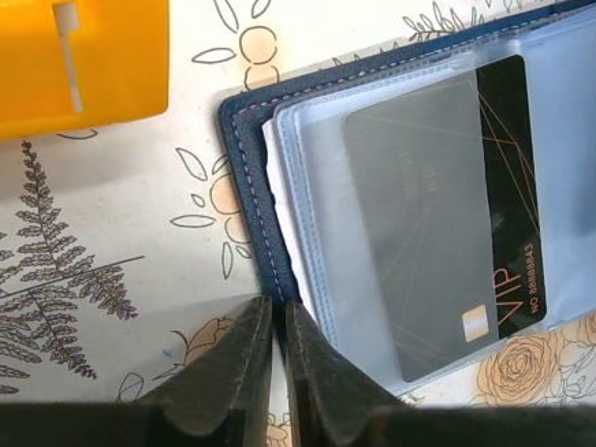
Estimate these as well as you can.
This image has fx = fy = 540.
how much behind the spot at (x=144, y=364) is the spot at (x=525, y=328)
Reply in plain English. Answer: 35 millimeters more distance.
Work out how far the spot at (x=310, y=66) is from the camera's viewpoint. Reply in plain English. Answer: It's 138 millimeters away.
Quick check: how far is the spot at (x=144, y=364) from the spot at (x=326, y=155)? Reply in plain English. Answer: Roughly 73 millimeters.
Give the 3D distance separating the spot at (x=310, y=66) and the spot at (x=587, y=140). Reply in plain English. Answer: That's roughly 90 millimeters.
